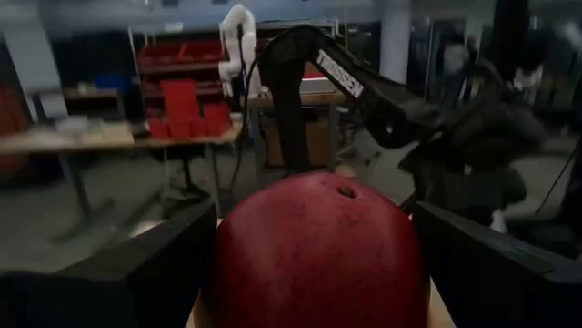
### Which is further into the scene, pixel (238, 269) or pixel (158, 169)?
Pixel (158, 169)

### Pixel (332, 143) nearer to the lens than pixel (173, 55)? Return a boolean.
True

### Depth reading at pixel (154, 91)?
4.00 metres

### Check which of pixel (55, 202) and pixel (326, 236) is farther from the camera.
Pixel (55, 202)

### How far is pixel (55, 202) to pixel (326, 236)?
3.90 metres

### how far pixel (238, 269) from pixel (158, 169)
4.20 metres

